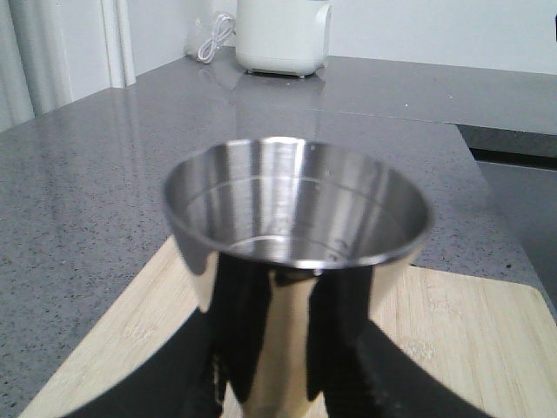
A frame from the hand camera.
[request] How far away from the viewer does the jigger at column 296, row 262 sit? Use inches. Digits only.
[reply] 2.3
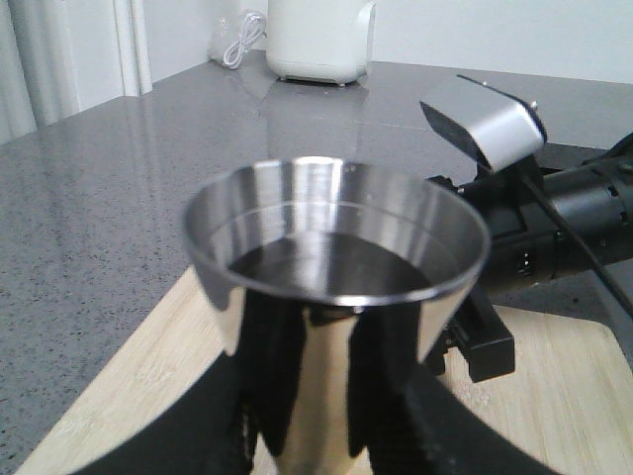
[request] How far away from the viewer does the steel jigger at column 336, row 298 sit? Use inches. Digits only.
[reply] 2.2
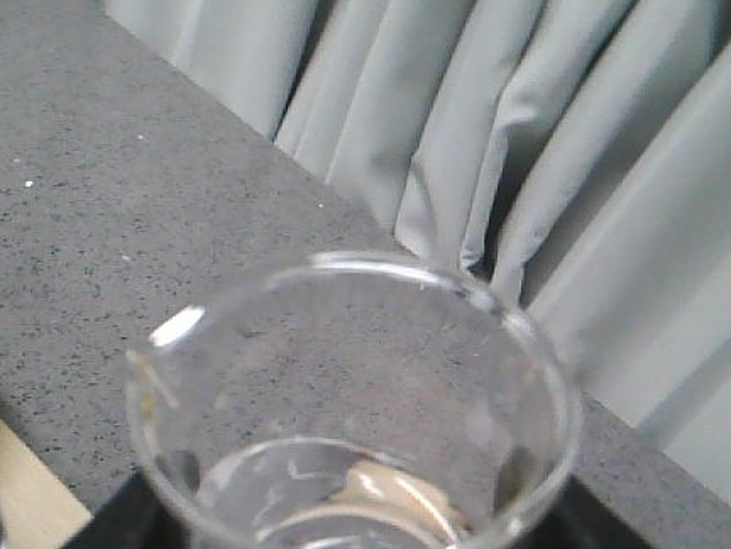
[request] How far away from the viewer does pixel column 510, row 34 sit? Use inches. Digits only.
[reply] 19.3
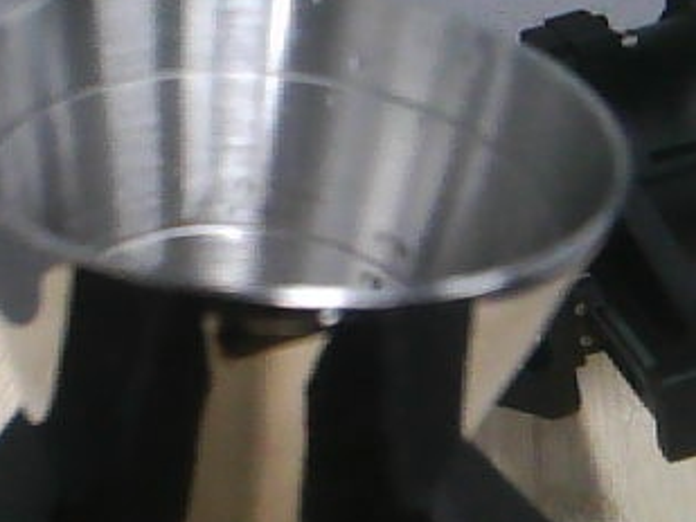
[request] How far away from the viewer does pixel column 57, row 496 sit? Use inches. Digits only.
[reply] 3.3
